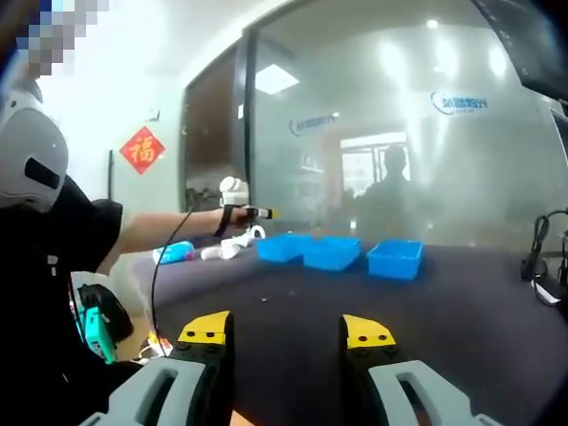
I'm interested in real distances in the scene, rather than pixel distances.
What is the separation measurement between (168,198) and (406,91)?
1.873 metres

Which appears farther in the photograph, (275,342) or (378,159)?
(378,159)

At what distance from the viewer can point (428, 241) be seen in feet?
1.895

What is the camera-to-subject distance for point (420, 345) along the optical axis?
6.14 inches

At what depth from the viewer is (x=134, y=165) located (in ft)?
4.525

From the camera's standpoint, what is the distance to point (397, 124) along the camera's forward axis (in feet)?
1.967

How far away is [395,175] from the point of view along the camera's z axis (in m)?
0.637

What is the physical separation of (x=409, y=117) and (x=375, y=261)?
0.544 meters

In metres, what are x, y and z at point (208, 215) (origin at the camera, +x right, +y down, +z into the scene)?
(-0.181, 0.005, 0.465)

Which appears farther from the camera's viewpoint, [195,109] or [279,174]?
[195,109]

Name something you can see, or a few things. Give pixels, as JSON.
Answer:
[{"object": "dark table", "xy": [471, 309]}]

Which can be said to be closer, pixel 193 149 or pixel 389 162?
pixel 389 162

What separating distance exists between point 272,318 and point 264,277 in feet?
0.588

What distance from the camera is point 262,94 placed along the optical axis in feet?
3.326

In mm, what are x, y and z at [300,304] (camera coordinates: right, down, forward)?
(27, 153, 315)

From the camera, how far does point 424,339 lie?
0.533ft

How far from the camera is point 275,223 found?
1036 mm

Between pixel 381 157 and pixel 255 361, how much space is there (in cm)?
72.1
